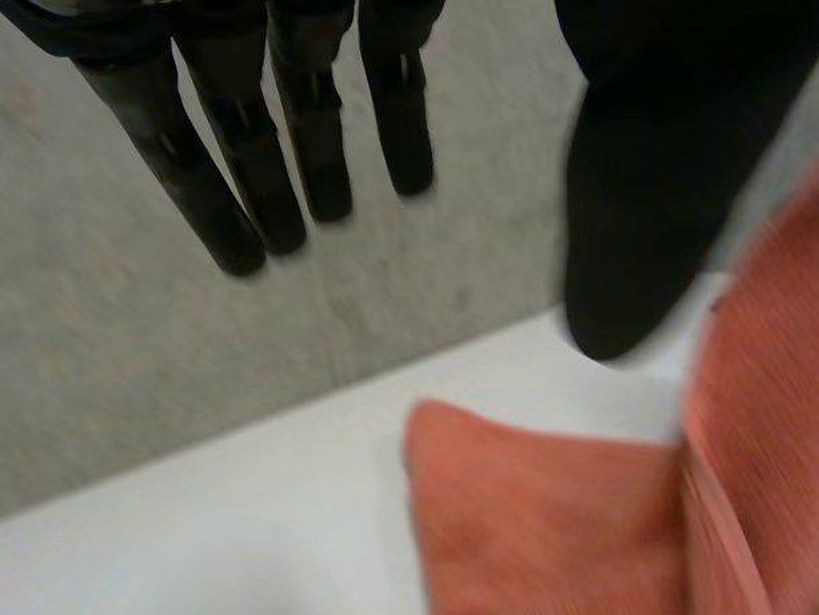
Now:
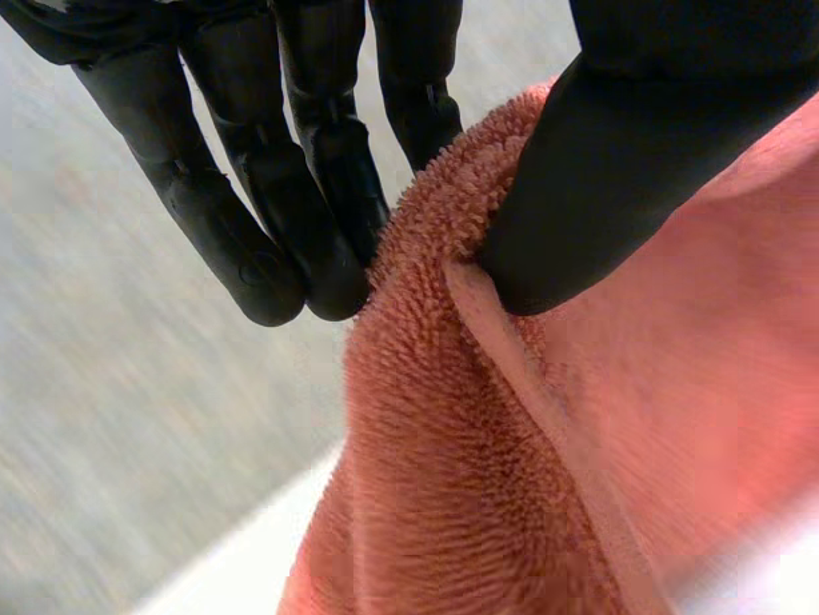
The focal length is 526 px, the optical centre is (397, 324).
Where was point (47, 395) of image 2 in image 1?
out of view
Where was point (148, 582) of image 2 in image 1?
out of view
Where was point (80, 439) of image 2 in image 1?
out of view
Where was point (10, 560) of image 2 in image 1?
out of view
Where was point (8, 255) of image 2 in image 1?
out of view
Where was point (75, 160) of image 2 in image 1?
[35, 81]
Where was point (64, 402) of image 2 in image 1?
out of view
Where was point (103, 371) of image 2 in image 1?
out of view
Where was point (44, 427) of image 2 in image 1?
out of view
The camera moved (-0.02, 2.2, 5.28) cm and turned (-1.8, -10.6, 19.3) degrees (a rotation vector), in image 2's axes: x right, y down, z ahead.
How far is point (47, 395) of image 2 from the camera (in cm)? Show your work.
In image 1: out of view, so can't triangulate
Depth by eye ~ 52.8 cm
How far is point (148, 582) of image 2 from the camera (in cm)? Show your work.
In image 1: out of view, so can't triangulate
Depth by eye ~ 56.5 cm
